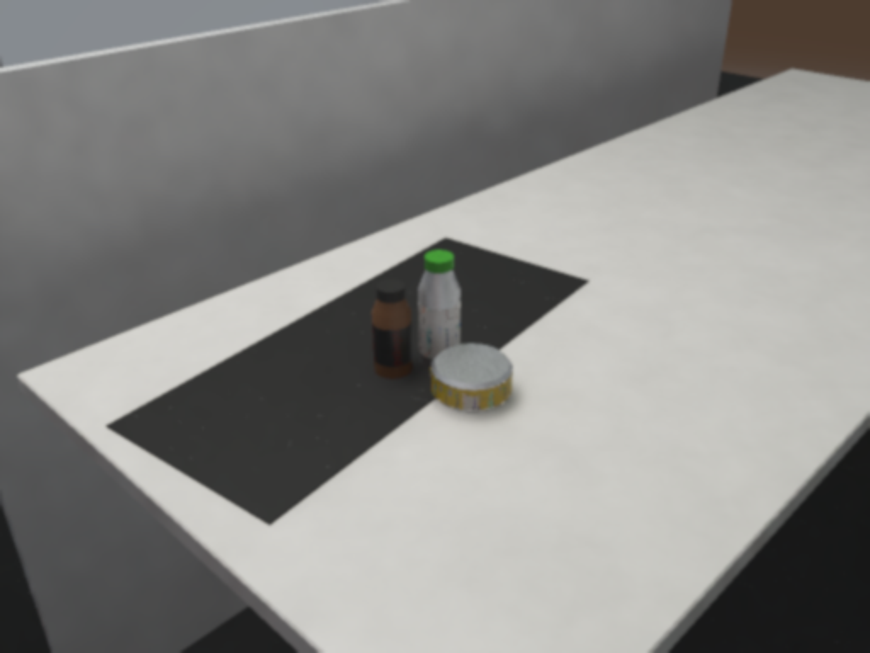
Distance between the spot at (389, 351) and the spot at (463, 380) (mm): 94
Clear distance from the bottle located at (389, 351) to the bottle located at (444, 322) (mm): 10
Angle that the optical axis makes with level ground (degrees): 30
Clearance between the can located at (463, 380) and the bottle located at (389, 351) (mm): 32
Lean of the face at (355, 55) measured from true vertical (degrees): 0
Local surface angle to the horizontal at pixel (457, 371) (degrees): 1
